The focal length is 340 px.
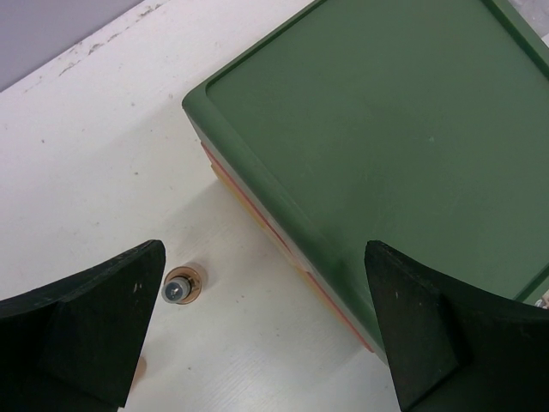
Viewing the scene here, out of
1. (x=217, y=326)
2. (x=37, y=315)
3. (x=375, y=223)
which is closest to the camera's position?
(x=37, y=315)

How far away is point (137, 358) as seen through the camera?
12.4 cm

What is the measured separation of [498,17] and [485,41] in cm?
1.7

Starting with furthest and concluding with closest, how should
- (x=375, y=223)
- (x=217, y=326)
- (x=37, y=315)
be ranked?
(x=217, y=326) > (x=375, y=223) > (x=37, y=315)

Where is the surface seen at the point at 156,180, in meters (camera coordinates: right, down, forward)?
(-0.136, -0.034, 0.378)

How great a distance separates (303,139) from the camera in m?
0.17

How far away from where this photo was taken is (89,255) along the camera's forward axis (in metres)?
0.36

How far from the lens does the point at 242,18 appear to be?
405 mm

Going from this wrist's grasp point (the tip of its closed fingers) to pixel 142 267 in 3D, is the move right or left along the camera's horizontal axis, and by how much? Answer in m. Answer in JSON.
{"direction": "left", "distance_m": 0.045}

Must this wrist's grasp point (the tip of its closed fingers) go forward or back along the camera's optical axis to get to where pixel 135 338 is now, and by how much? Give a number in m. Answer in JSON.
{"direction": "back", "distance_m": 0.029}

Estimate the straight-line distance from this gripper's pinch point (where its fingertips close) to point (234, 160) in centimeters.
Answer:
4.6

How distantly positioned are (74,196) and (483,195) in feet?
1.27

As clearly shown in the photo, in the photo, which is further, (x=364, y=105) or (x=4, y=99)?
(x=4, y=99)

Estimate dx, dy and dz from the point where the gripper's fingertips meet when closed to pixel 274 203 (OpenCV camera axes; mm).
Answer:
(5, -20, 16)

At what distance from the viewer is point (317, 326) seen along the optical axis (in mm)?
378

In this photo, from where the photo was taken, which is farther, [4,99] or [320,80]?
[4,99]

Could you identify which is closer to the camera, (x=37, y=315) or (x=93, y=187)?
(x=37, y=315)

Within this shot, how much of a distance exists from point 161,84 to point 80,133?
107mm

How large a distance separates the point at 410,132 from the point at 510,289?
0.10m

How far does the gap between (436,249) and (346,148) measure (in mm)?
71

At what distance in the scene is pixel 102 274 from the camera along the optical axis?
101 mm

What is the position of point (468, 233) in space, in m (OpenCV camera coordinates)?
(0.102, 0.012, 0.176)

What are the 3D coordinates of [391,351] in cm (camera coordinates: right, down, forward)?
(4.1, 5.0, 11.8)

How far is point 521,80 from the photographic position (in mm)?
188

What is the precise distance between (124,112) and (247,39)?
170 mm

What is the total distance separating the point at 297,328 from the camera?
1.235 ft

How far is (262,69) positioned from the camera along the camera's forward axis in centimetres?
17.3
